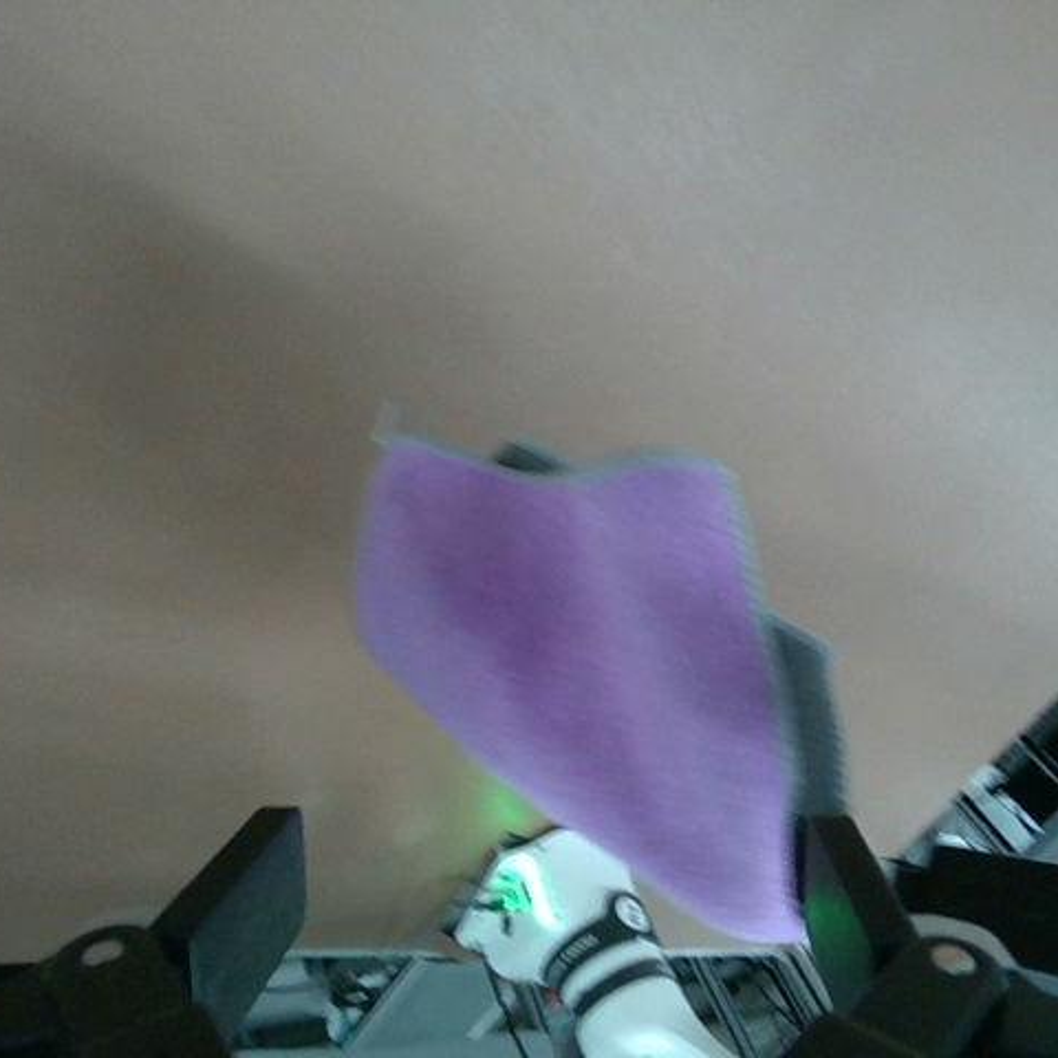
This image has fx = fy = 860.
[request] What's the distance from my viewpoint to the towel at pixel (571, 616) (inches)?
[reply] 8.1
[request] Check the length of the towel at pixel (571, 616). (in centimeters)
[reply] 15.0
